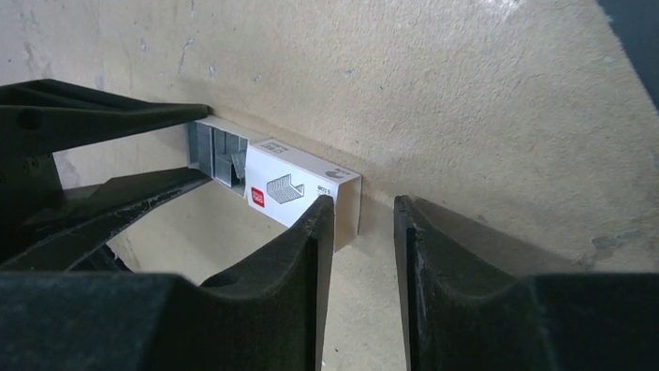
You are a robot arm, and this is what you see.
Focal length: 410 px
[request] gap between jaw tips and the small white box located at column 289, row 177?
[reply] 36 millimeters
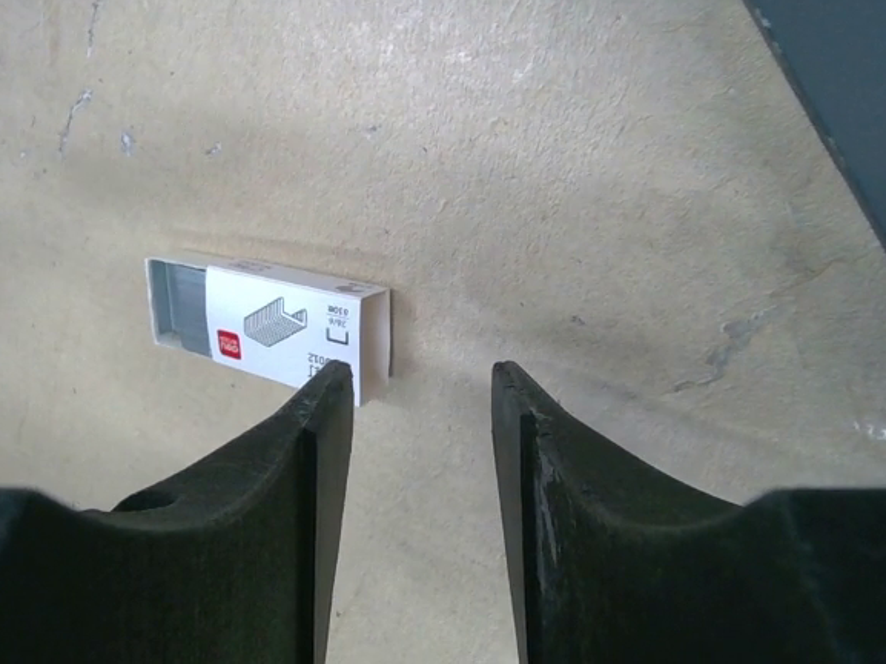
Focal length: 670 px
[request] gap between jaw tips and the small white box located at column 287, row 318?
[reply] 51 millimeters
